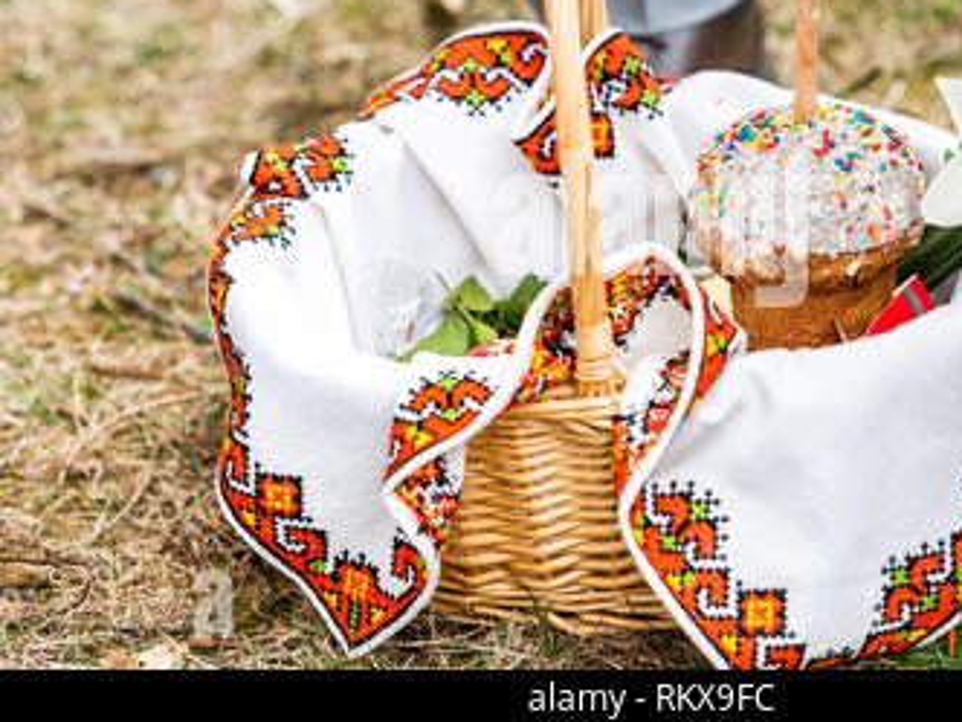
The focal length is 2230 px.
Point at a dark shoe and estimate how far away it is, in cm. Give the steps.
Location: (711, 44)
Edges: (644, 53), (763, 33)
Apparent size = √((763 − 644)² + (53 − 33)²) = 121 px
True size ≈ 8.0 cm
Depth = focal length × true size ÷ apparent size = 2230 × 8.0 ÷ 121 = 147.4 cm
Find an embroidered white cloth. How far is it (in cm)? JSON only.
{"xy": [696, 424], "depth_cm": 104.1}
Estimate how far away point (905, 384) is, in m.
1.045
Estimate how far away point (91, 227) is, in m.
1.516
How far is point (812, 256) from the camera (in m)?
1.116
